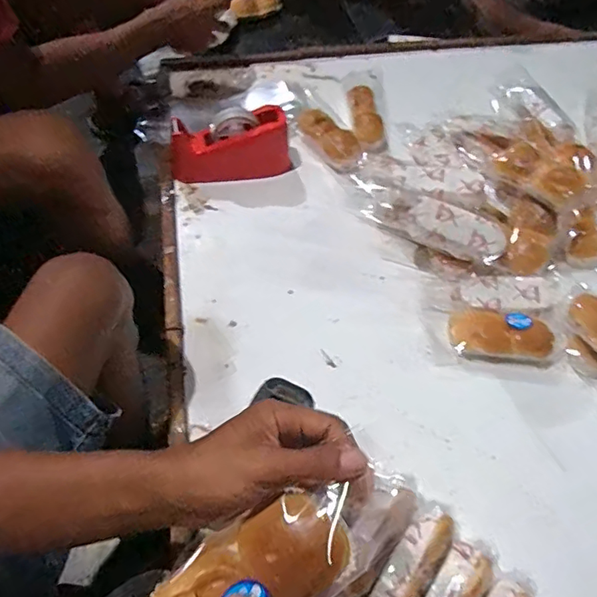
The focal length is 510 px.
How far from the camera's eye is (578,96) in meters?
1.097

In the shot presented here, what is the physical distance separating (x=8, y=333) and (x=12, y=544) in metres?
0.207

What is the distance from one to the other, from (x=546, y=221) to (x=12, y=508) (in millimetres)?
741

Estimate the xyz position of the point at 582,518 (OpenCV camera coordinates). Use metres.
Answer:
(0.339, 0.264, 0.606)

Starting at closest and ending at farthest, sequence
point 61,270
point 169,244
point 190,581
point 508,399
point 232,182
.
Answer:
1. point 190,581
2. point 61,270
3. point 508,399
4. point 169,244
5. point 232,182

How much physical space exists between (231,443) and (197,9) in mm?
822

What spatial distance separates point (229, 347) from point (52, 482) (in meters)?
0.399

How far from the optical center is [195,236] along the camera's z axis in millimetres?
818

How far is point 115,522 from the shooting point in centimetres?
33.2

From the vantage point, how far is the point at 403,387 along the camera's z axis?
693 millimetres

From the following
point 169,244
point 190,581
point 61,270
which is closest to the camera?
point 190,581

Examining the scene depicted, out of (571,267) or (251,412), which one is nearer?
(251,412)

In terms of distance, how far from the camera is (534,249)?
2.512 ft

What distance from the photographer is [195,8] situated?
2.876 ft

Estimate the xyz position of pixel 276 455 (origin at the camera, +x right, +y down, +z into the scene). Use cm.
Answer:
(-1.4, 10.1, 32.6)

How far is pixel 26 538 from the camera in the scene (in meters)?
0.325

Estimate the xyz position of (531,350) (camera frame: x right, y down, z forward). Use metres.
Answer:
(0.322, 0.071, 0.700)

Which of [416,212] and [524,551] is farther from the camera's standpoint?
[416,212]

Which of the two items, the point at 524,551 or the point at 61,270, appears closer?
the point at 61,270

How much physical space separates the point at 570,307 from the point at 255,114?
1.859 feet

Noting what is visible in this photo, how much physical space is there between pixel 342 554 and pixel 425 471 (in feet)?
1.053

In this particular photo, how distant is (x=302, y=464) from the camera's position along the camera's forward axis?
1.060ft

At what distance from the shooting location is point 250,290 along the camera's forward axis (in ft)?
2.554
